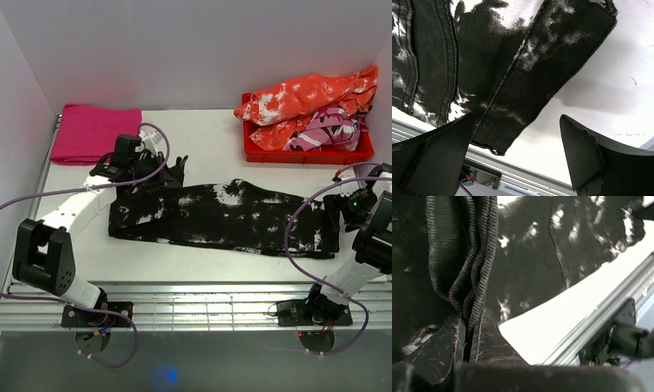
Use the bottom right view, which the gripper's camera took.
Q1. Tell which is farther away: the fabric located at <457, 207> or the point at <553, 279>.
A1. the point at <553, 279>

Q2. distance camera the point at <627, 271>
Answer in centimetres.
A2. approximately 64.3 centimetres

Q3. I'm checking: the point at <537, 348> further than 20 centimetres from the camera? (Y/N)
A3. Y

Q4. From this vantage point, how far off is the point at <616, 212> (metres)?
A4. approximately 0.511 metres

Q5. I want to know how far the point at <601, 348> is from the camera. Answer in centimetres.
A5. approximately 60.2 centimetres

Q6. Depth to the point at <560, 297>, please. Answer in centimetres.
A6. approximately 47.9 centimetres

